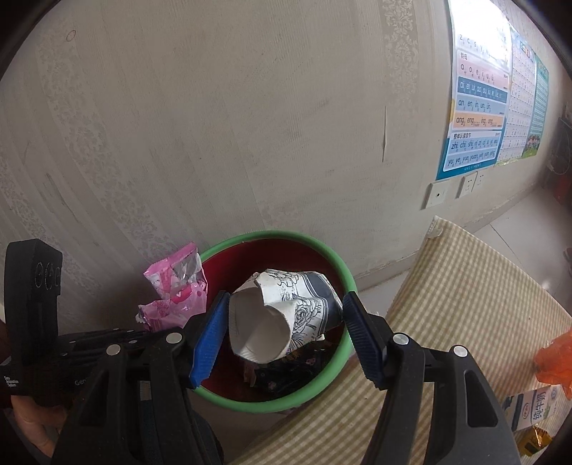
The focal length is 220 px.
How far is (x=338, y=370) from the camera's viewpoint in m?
0.184

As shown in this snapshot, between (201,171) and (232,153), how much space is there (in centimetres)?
5.6

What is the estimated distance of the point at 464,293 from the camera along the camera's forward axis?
220 mm

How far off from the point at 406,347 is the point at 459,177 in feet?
2.204

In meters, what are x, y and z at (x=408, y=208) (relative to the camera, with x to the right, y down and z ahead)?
(0.319, -0.085, 0.512)

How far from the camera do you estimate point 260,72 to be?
0.741 ft

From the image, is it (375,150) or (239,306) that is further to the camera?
(375,150)

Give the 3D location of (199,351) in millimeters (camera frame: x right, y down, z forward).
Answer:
(-32, 41, 69)

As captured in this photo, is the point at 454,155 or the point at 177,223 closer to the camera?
the point at 177,223

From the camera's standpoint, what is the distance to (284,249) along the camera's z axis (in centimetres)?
32.3

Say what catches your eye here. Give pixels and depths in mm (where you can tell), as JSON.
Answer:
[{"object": "checked yellow mat", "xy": [447, 322], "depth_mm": 204}, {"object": "orange bag", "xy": [554, 361]}, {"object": "small carton", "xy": [533, 408]}]

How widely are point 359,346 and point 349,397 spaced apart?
0.506 ft

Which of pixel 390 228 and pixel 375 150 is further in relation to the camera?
pixel 390 228

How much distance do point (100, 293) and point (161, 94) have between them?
0.512m

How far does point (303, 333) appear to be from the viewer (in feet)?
0.313

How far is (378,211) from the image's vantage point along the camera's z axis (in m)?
0.485

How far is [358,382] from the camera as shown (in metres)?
0.189

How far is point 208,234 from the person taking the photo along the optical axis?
0.395 m
